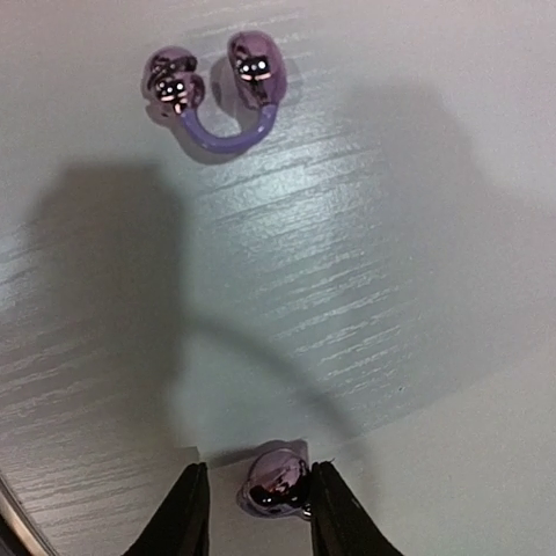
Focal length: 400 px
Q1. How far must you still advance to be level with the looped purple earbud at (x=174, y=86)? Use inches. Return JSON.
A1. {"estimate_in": 0.9}

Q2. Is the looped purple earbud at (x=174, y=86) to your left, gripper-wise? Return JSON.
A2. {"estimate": true}

